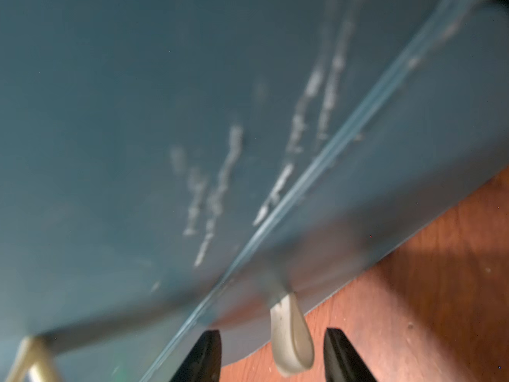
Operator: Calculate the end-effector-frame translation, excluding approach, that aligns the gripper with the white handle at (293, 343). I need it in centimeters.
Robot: 0.5 cm right and 0.6 cm up
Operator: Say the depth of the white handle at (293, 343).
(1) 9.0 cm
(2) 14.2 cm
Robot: 1
